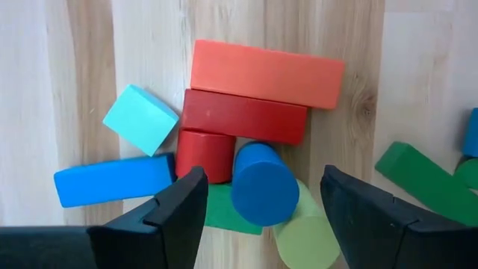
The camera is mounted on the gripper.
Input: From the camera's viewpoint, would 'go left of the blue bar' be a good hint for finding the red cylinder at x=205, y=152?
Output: No
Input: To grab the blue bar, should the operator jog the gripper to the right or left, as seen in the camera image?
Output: Left
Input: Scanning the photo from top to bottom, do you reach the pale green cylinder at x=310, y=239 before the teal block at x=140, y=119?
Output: No
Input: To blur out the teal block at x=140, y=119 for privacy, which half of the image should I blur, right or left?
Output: Left
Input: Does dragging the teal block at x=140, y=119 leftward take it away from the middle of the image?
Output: Yes
